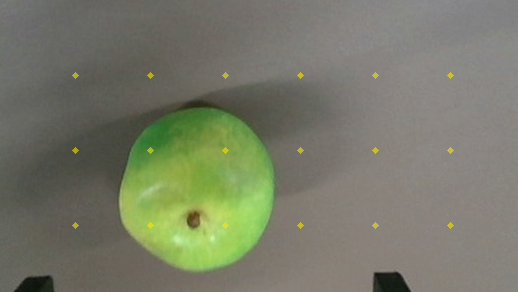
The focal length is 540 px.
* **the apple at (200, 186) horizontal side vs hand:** left
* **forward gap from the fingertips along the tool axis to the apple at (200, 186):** 9cm
